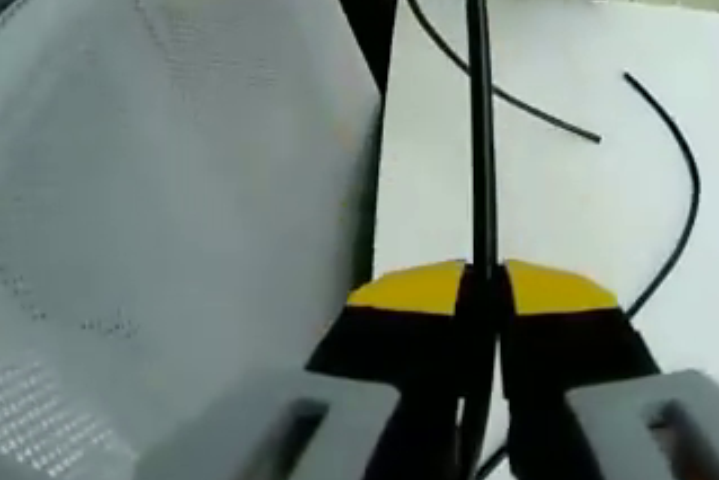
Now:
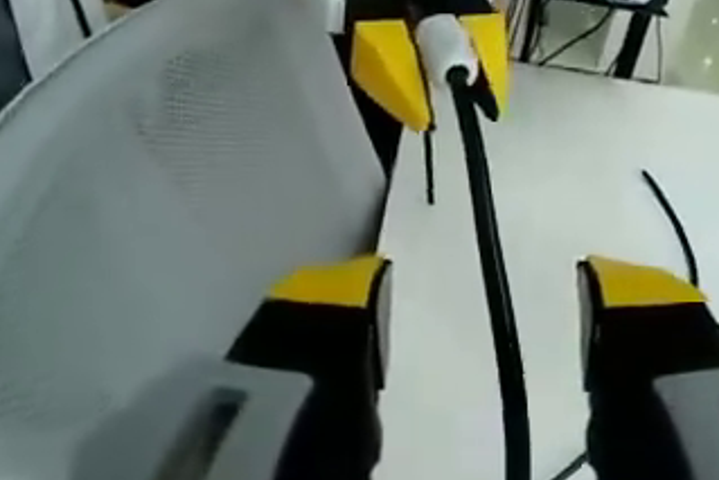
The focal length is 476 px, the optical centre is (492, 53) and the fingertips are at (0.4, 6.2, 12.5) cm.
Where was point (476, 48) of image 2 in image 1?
out of view
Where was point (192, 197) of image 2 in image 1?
[198, 104]
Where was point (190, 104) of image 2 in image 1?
[196, 11]
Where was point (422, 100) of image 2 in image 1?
out of view
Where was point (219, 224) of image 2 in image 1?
[227, 127]
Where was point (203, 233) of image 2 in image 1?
[213, 135]
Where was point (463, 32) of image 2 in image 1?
out of view
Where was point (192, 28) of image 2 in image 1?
out of view
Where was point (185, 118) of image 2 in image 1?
[192, 24]
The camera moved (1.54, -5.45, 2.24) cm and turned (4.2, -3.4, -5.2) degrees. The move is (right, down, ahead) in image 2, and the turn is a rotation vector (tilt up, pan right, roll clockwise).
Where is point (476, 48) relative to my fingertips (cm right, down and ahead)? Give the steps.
Same point in image 1: out of view, so can't triangulate
Depth ≈ 18.4 cm
Right of the camera = (x - centre x) · depth / focal length = (476 - 492) · 18.4 / 476 = -0.6 cm
Down from the camera = (y - centre y) · depth / focal length = (48 - 53) · 18.4 / 476 = -0.2 cm
Offset = (right, down, depth) - fingertips = (-0.6, -0.2, 18.4) - (0.4, 6.2, 12.5) = (-1.0, -6.4, 5.9) cm
Between the fingers? no
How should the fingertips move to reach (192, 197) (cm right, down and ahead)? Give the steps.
Same point in image 1: (198, 104)
Lens distortion: too large to triangulate
Depth ≈ 22.2 cm
Right of the camera ≈ -17.0 cm
Down from the camera ≈ 8.1 cm
Offset = (right, down, depth) - fingertips = (-17.0, 8.1, 22.2) - (0.4, 6.2, 12.5) = (-17.4, 1.9, 9.7) cm
Between the fingers? no
